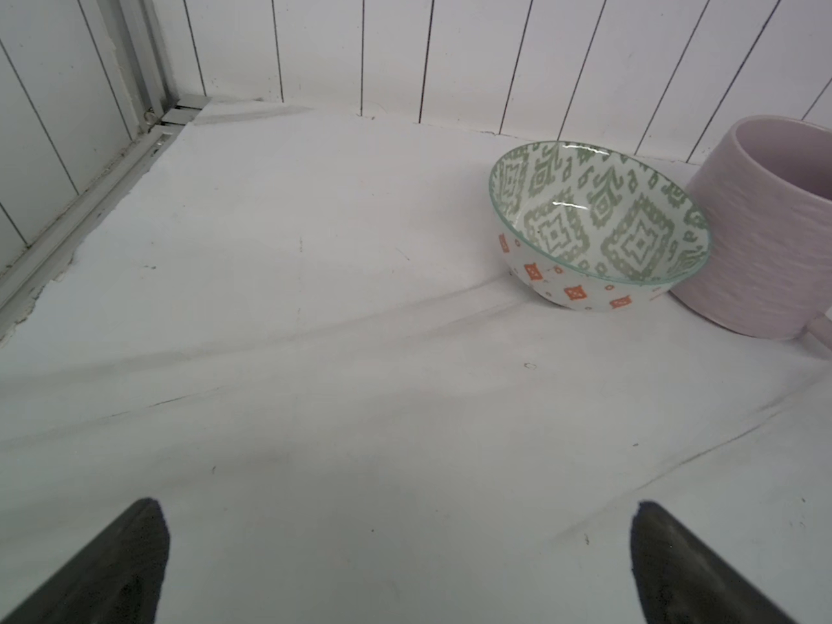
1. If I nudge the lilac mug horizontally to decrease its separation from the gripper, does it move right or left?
left
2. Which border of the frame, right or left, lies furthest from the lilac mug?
left
